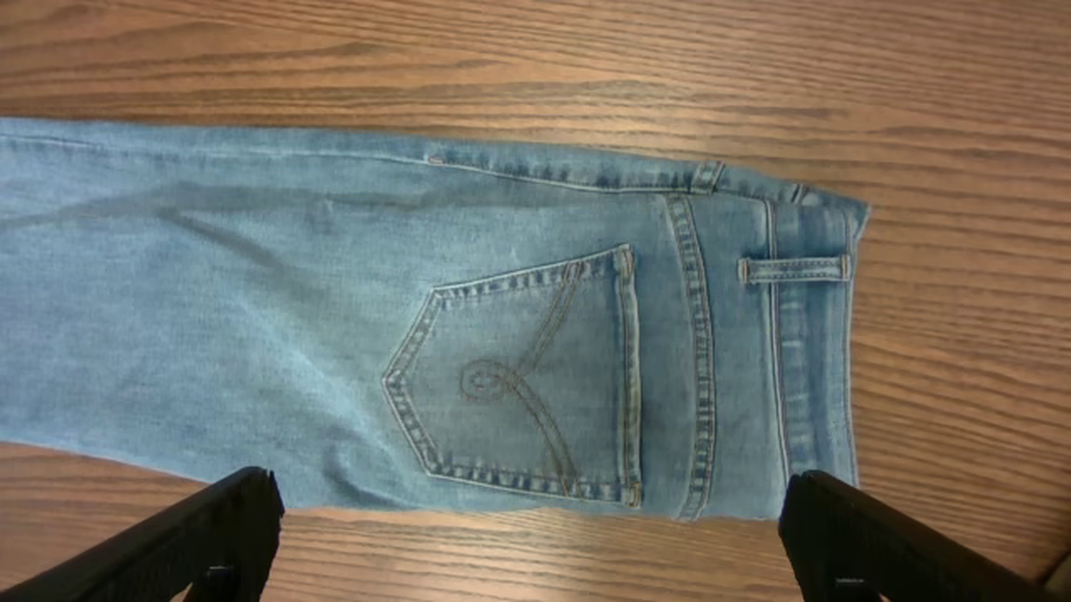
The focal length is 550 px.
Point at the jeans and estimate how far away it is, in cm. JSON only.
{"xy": [452, 325], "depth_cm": 32.8}
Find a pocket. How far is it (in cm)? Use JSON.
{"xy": [511, 378], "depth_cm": 33.0}
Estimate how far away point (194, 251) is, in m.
0.342
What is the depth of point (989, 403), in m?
0.303
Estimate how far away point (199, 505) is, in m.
0.075
